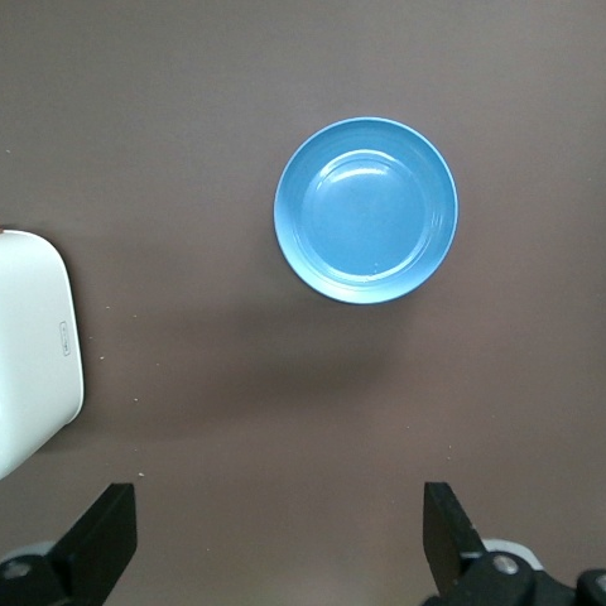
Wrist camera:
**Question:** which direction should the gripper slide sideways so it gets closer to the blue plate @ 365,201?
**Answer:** Right.

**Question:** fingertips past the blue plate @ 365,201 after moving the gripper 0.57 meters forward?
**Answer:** Yes.

